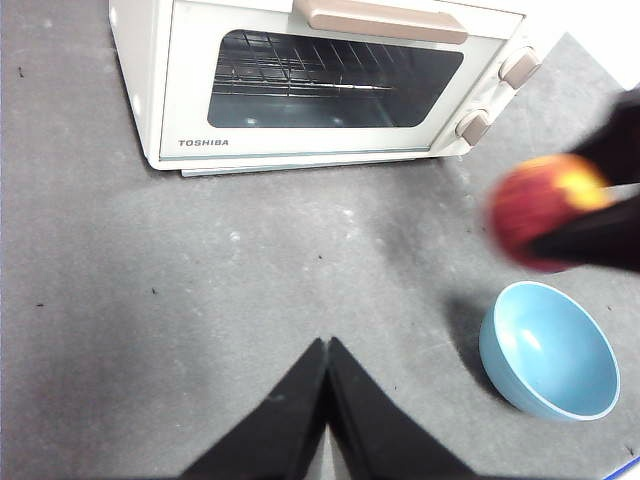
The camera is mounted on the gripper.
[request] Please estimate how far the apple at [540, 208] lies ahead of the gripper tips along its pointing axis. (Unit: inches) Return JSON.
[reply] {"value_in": 5.4}
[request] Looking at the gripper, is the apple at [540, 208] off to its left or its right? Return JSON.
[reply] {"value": "right"}
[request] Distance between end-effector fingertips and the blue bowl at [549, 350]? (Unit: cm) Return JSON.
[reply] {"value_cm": 37.4}
